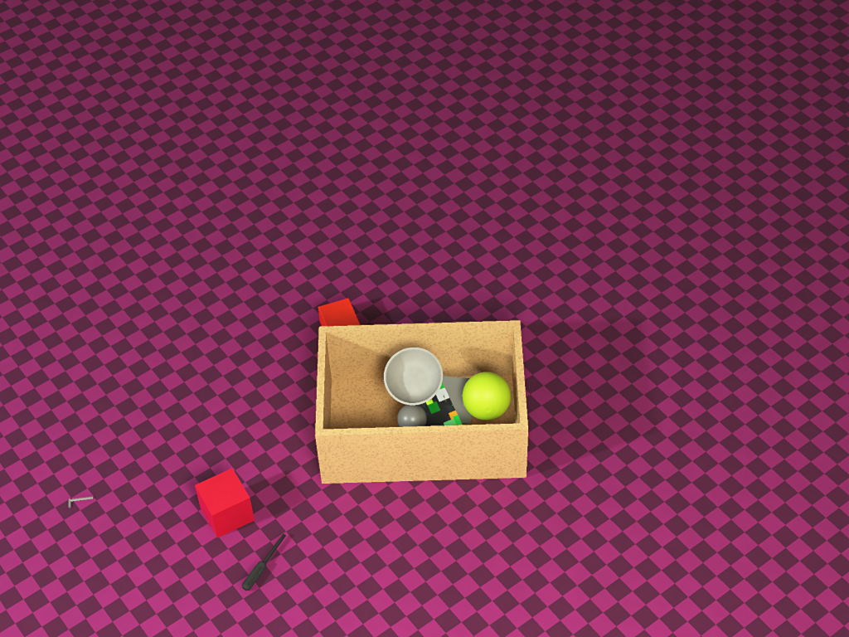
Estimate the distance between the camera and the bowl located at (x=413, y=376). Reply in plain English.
It's roughly 7 ft from the lens.
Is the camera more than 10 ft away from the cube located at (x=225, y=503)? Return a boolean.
False
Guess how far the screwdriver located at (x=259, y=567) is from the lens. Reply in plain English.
7 ft, roughly.
